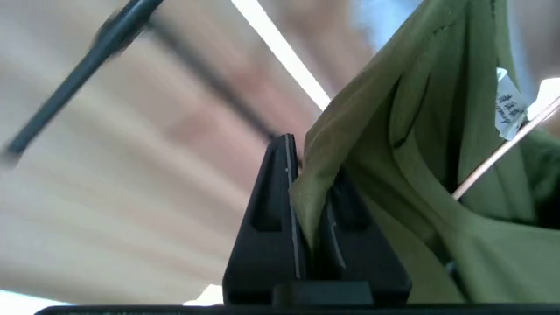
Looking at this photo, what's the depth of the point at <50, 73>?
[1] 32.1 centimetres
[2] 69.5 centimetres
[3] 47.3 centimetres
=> [2]
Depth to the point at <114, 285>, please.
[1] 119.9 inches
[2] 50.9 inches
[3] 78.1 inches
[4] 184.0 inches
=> [2]
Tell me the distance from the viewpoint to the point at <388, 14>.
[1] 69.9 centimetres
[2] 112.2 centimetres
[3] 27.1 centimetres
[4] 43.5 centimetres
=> [1]
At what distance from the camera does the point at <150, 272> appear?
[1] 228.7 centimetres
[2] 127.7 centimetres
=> [2]
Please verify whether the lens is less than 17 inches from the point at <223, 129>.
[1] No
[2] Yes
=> [1]
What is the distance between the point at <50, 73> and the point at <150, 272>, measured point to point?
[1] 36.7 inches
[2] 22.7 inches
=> [1]
